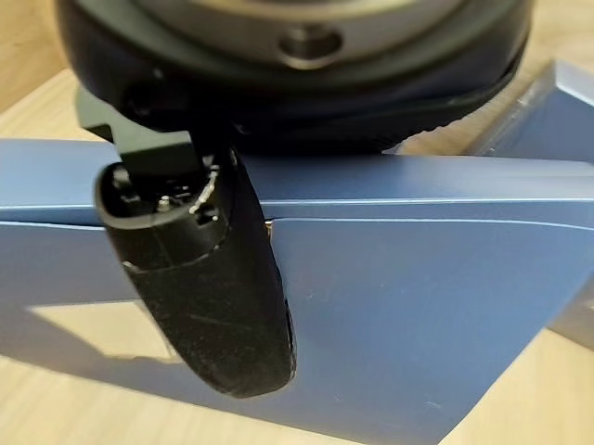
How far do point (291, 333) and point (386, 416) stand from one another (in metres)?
0.112

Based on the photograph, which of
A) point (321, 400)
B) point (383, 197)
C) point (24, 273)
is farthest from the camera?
point (321, 400)

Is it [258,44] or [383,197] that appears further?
[383,197]

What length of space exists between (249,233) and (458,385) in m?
0.133

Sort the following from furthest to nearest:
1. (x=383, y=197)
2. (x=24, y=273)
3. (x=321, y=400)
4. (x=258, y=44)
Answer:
1. (x=321, y=400)
2. (x=24, y=273)
3. (x=383, y=197)
4. (x=258, y=44)

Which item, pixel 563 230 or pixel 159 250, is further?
pixel 563 230

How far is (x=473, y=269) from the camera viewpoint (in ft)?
0.293

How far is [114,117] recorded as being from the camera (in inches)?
2.13

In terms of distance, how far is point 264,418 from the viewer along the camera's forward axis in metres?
0.189

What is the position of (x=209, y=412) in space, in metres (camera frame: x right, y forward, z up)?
(-0.065, 0.207, -0.134)

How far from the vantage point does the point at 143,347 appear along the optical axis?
14.4 cm

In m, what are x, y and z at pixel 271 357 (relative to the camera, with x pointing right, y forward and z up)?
(-0.007, 0.081, -0.037)

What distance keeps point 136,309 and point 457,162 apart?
0.136 m

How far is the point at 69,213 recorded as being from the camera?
0.090 meters

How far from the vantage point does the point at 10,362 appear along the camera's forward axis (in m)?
0.213

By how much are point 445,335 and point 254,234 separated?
0.300 feet

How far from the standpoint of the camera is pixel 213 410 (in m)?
0.206

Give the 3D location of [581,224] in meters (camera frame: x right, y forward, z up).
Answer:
(0.081, 0.078, 0.002)

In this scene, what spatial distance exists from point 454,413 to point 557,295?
0.099 m

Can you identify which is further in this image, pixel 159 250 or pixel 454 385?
pixel 454 385

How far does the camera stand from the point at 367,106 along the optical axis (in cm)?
5.0

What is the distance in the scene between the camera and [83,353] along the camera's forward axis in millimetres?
157

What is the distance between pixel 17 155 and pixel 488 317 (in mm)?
197
